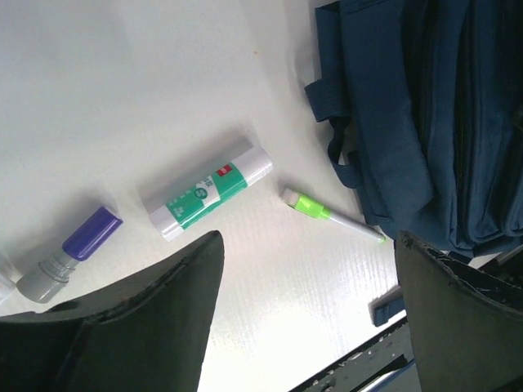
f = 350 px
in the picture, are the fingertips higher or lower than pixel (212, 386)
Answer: Higher
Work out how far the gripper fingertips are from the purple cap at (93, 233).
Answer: 12.3 cm
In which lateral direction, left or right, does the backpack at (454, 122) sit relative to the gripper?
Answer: Right
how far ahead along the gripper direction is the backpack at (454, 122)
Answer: 10.6 cm
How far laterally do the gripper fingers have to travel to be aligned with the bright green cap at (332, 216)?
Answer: Right: 1.8 cm
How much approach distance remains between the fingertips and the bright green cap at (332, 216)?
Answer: 8.6 cm
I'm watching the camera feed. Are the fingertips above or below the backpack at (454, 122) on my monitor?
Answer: Below
